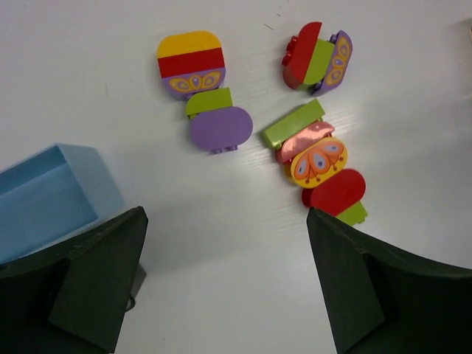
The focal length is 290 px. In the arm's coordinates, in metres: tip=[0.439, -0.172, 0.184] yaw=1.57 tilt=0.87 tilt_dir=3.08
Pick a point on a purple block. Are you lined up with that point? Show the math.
Purple block: at (222, 129)
Where the gripper would land if lowered vertically: (221, 193)
Offset right in the image ≈ 0.001 m
Offset up in the image ≈ 0.066 m
Image right, in the arm's axes = (cos(yaw), sin(yaw)) = (cos(1.57), sin(1.57)) = (0.001, 1.000)
Image up, in the arm's axes = (-sin(yaw), cos(yaw)) = (-1.000, 0.001)
Move = offset right * image right + offset up * image up = 0.001 * (0.001, 1.000) + 0.066 * (-1.000, 0.001) = (-0.066, 0.001) m
New position = tip + move = (0.439, -0.172) + (-0.066, 0.001) = (0.373, -0.171) m
Distance to move = sqrt((-0.066)^2 + 0.001^2) = 0.066 m
Lined up (within 0.02 m)? 0.066 >= 0.02, so no
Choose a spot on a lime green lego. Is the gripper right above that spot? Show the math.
Lime green lego: at (310, 112)
Where the gripper would land if lowered vertically: (221, 193)
Offset right in the image ≈ 0.091 m
Offset up in the image ≈ 0.083 m
Image right, in the arm's axes = (cos(yaw), sin(yaw)) = (cos(1.57), sin(1.57)) = (0.001, 1.000)
Image up, in the arm's axes = (-sin(yaw), cos(yaw)) = (-1.000, 0.001)
Move = offset right * image right + offset up * image up = 0.091 * (0.001, 1.000) + 0.083 * (-1.000, 0.001) = (-0.083, 0.091) m
New position = tip + move = (0.439, -0.172) + (-0.083, 0.091) = (0.356, -0.081) m
Distance to move = sqrt((-0.083)^2 + 0.091^2) = 0.123 m
Lined up (within 0.02 m)? 0.123 >= 0.02, so no
